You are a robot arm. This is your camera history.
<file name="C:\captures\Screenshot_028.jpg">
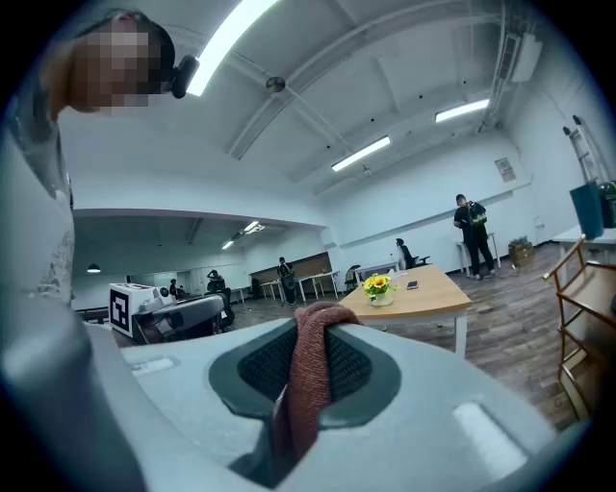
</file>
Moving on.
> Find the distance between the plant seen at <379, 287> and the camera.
0.75 metres.
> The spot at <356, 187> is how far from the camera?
3.92 metres.
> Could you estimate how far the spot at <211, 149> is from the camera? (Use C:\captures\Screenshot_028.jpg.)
2.02 metres.
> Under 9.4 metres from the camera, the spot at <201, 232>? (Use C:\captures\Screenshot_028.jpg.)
Yes.
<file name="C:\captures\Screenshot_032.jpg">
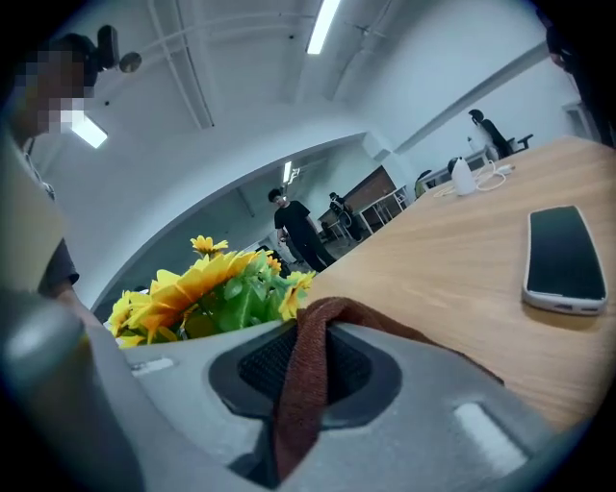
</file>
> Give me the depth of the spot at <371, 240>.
0.51 metres.
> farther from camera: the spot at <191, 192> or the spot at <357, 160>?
The spot at <357, 160>.
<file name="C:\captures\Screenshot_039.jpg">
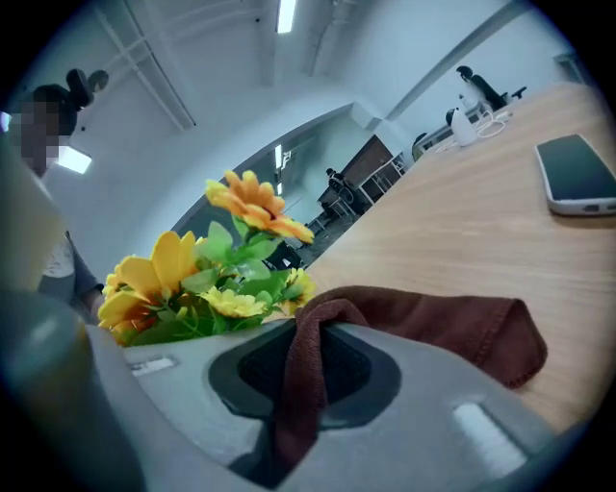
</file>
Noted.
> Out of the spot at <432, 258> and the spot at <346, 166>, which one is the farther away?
The spot at <346, 166>.
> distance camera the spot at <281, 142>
2.06 metres.
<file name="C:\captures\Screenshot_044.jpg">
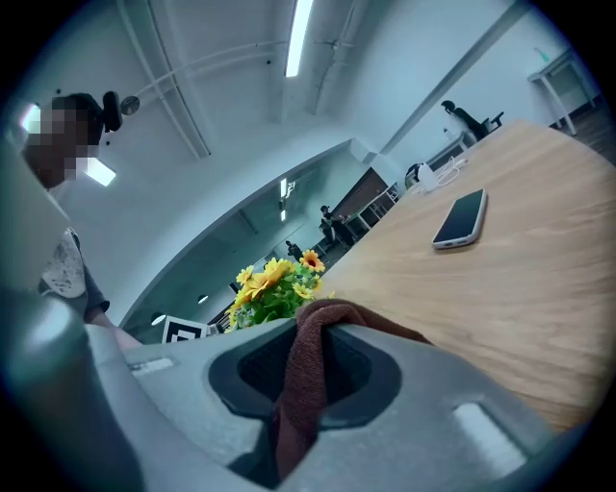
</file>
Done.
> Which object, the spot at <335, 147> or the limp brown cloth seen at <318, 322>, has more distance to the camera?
The spot at <335, 147>.
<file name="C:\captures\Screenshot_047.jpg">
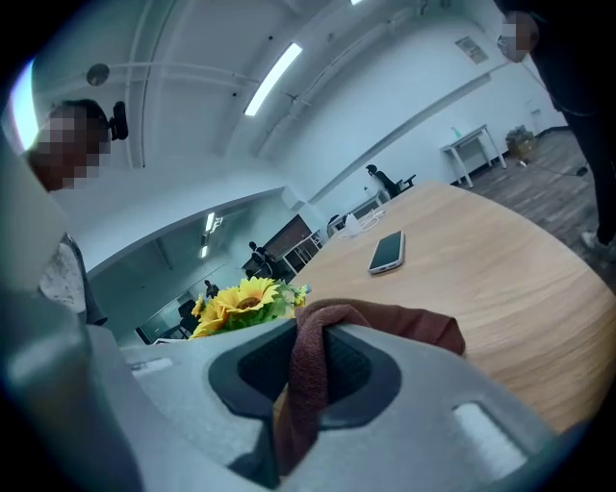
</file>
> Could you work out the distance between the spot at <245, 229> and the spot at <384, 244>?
5.84 metres.
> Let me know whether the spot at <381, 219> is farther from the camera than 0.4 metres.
Yes.
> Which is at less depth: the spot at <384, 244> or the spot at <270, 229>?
The spot at <384, 244>.
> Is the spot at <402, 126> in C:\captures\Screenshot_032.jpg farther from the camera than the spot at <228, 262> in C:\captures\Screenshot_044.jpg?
No.
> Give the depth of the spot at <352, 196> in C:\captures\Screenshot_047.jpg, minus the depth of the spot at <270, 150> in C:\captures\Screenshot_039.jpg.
1.05 metres.
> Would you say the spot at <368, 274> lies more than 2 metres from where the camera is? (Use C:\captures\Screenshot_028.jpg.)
Yes.
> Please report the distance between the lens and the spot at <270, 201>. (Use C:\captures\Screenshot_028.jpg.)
2.87 metres.
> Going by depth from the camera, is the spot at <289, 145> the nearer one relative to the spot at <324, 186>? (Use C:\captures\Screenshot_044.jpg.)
Yes.
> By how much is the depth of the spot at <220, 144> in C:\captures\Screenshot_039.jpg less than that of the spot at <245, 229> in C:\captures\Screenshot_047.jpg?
3.71 metres.
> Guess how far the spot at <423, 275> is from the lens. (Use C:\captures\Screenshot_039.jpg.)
0.13 metres.
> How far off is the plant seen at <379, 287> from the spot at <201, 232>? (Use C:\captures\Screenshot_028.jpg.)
6.41 metres.
